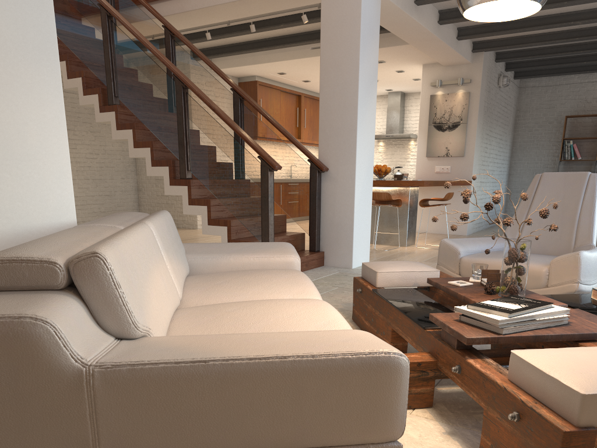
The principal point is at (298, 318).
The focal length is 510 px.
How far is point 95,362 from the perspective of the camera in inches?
46.7

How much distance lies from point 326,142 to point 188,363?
459 cm

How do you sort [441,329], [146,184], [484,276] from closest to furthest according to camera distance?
[441,329]
[484,276]
[146,184]

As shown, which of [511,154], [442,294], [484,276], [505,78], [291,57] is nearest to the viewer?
[484,276]

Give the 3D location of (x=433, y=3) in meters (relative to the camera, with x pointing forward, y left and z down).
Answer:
(5.87, -1.56, -3.64)

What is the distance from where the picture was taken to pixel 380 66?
8.77 meters

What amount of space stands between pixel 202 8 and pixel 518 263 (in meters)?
5.42

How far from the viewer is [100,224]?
2204mm

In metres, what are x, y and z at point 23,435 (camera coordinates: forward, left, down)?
(1.17, 0.64, 0.27)

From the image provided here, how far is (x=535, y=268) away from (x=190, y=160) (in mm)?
3458

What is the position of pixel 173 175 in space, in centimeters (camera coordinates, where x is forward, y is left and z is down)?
(524, 129, -147)

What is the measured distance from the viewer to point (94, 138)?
9.14 m

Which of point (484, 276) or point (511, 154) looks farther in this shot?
point (511, 154)

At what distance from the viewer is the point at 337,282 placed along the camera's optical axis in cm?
479

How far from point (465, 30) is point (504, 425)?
7448mm

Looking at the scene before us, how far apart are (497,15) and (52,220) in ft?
6.99

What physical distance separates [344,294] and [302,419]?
3067 millimetres

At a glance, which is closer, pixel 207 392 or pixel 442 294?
pixel 207 392

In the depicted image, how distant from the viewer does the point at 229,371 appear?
1.21m

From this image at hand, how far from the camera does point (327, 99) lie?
5.22 metres

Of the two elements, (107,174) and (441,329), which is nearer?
(441,329)

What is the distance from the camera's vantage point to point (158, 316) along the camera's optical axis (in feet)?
5.58

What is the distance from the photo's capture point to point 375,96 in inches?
211
